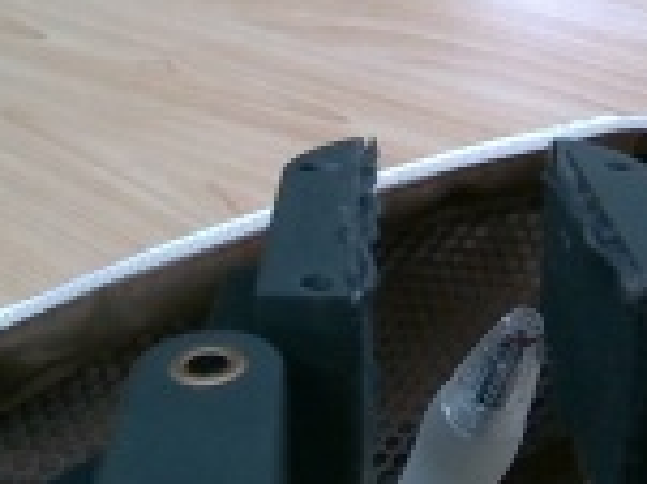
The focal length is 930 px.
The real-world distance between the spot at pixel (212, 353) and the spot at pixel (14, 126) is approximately 0.356 m.
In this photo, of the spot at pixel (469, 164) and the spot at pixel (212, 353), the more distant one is the spot at pixel (469, 164).
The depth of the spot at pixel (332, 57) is 0.411 m.
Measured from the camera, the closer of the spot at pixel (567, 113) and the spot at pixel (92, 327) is the spot at pixel (92, 327).
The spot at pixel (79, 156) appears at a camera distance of 0.381 m.
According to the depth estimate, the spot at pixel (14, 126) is 0.403 m from the camera.
